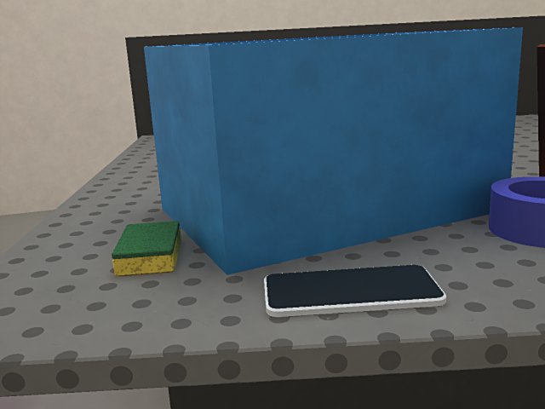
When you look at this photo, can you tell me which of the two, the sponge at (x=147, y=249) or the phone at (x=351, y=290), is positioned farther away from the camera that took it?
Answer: the sponge
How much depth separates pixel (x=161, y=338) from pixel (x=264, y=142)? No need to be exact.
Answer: about 4 inches
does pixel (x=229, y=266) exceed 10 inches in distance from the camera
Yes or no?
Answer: yes
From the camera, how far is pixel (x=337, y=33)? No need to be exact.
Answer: about 53 inches
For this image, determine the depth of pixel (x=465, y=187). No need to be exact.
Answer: about 26 inches
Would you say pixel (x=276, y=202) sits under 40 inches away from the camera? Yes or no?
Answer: yes
